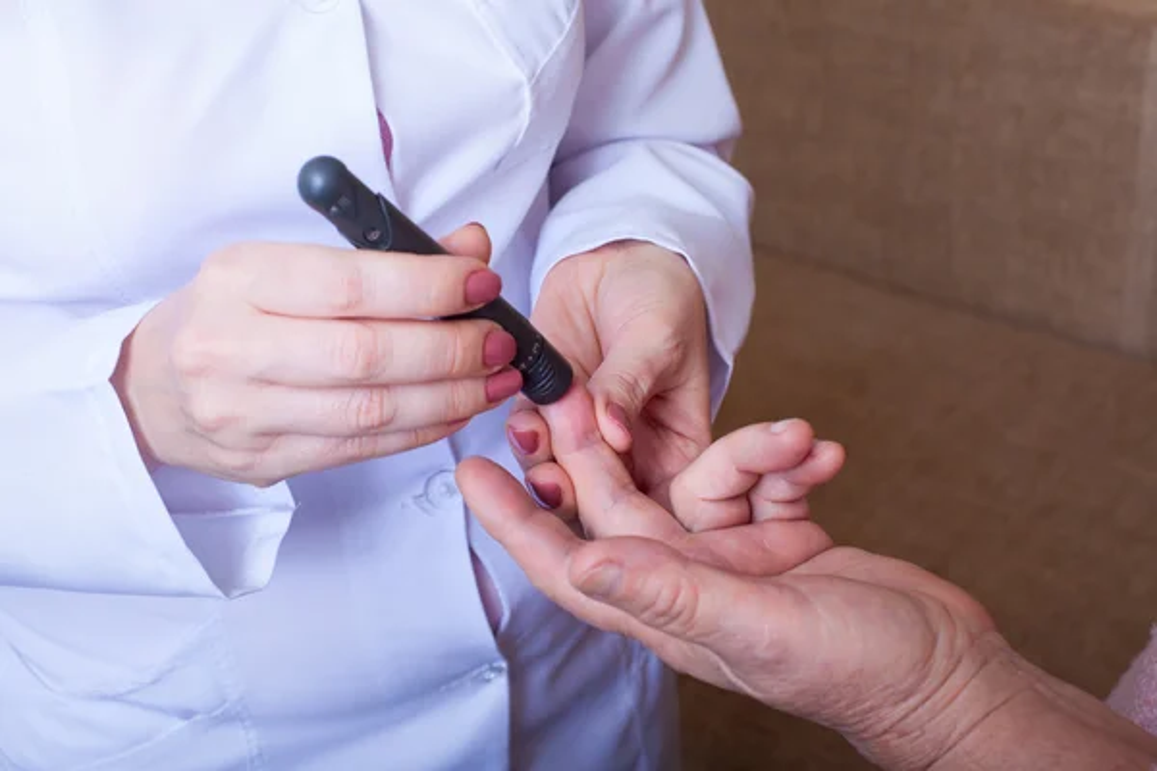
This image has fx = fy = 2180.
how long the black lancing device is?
4 inches

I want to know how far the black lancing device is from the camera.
26 inches

